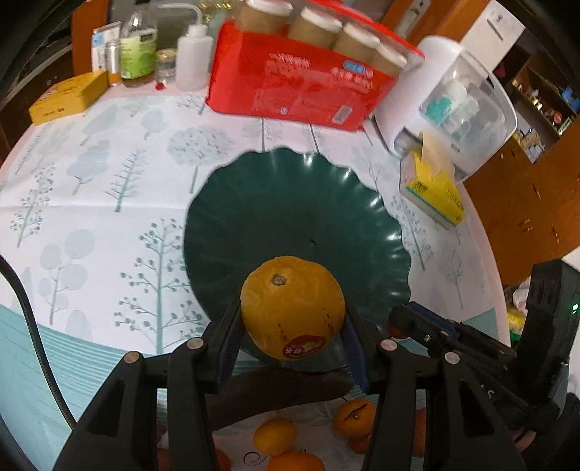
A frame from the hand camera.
The spot at (393,74) lies at roughly 239 millimetres from the camera.
Judging by eye, the spot at (395,87) is 320 millimetres from the camera.
The range from the camera to the spot at (388,356) is 67 millimetres.
The spot at (145,253) is at a depth of 174 millimetres.
The spot at (168,169) and the spot at (241,123) differ in depth, and the closer of them is the spot at (168,169).
From the viewpoint of this photo, the spot at (121,354) is 130 millimetres away.
